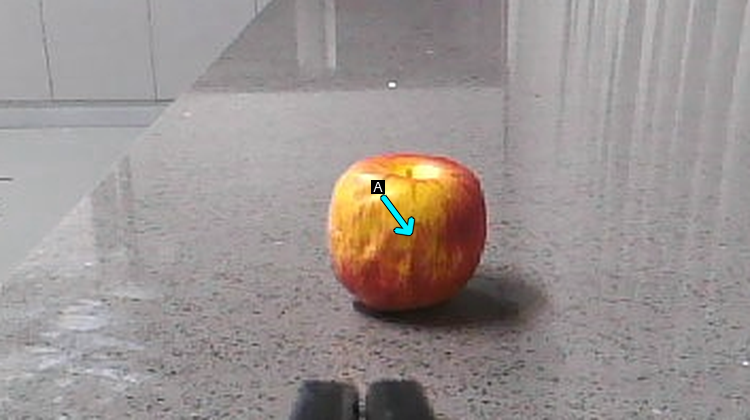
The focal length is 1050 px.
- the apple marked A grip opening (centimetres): 6.9
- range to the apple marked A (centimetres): 43.7
